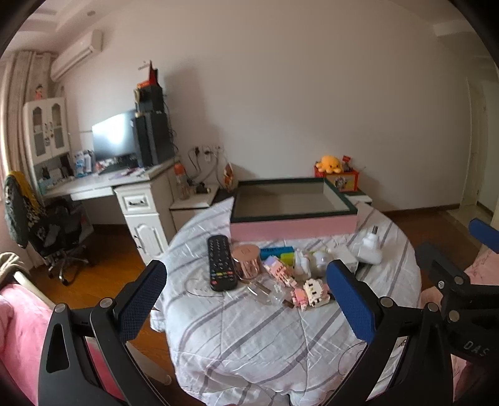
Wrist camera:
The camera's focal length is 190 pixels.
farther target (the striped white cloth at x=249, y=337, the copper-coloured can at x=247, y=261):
copper-coloured can
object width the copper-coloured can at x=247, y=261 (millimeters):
38
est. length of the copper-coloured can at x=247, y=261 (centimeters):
5.8
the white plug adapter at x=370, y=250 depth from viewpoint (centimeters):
27.2
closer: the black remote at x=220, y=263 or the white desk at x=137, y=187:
black remote
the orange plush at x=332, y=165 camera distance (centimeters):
127.1
